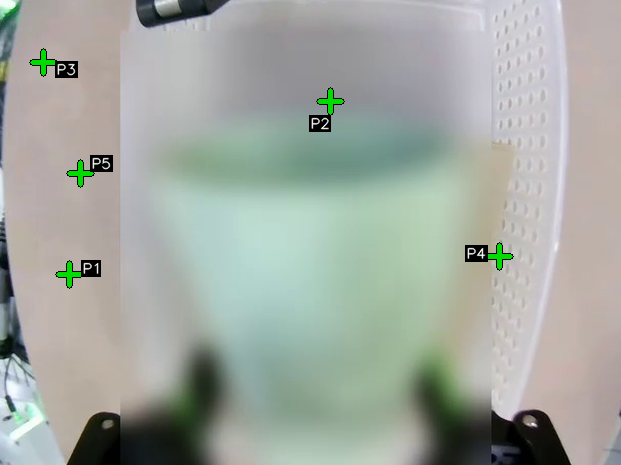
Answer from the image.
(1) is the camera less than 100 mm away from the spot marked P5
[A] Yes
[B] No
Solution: [B] No
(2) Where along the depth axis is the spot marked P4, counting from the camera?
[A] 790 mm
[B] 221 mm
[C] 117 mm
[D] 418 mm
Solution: [B] 221 mm
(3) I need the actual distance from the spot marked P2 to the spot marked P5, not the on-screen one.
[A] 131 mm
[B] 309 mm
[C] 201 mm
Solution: [C] 201 mm
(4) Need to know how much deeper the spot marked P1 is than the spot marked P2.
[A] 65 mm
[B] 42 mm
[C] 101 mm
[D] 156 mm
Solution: [B] 42 mm
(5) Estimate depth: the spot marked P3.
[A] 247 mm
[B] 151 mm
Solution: [A] 247 mm
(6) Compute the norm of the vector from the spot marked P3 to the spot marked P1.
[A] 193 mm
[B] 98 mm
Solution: [A] 193 mm
